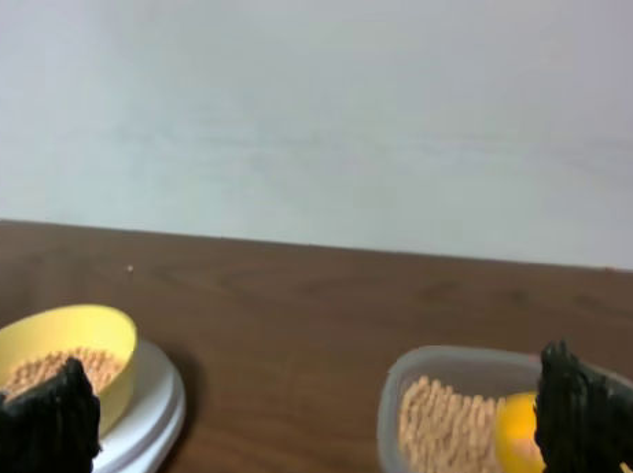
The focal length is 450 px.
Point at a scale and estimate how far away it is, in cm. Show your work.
Pixel: (139, 439)
Edge pixels: (121, 418), (175, 438)
Size in the image = √((175 - 121)² + (438 - 418)²) = 58 px
True size ≈ 4.1 cm
Distance from the camera = focal length × true size / size in the image = 450 × 4.1 / 58 = 31.8 cm
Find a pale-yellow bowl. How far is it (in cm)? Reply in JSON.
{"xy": [91, 326], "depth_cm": 34.6}
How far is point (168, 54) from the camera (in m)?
0.550
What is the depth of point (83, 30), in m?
0.563
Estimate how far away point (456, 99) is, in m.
0.493
